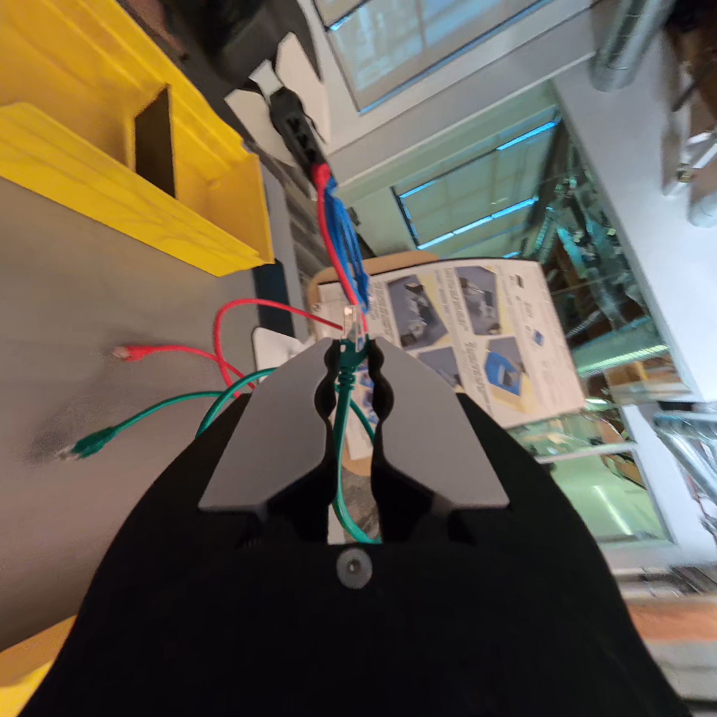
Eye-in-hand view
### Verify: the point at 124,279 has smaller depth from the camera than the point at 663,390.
Yep

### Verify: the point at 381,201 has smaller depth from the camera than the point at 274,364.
Nope

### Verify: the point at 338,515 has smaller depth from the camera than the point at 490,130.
Yep

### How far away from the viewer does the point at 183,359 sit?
Relative to the camera, the point at 183,359 sits at a depth of 394 mm.

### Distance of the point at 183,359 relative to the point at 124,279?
In the real scene, the point at 124,279 and the point at 183,359 are separated by 111 mm, point to point.

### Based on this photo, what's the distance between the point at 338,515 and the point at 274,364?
The direct distance between the point at 338,515 and the point at 274,364 works out to 464 mm.

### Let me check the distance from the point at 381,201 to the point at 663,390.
The point at 663,390 lies at a distance from the point at 381,201 of about 3704 mm.

